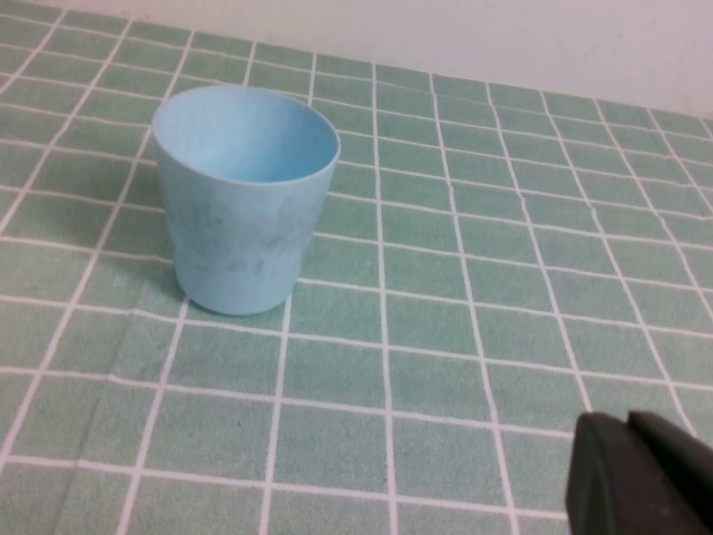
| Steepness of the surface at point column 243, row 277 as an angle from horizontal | 79° |
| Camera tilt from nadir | 51° |
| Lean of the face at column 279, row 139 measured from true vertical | 3° |
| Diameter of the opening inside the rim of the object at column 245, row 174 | 77 mm |
